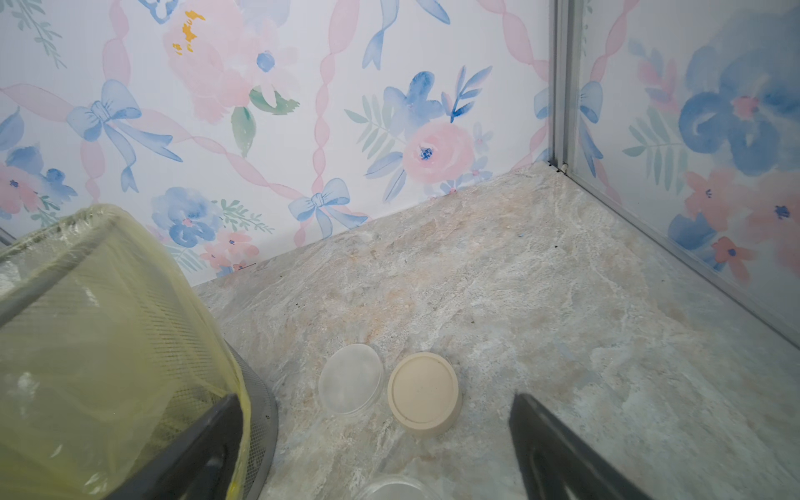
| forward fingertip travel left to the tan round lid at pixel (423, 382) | 156 mm |
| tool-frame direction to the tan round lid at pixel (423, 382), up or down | down |
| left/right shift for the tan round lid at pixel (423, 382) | right by 43 mm |
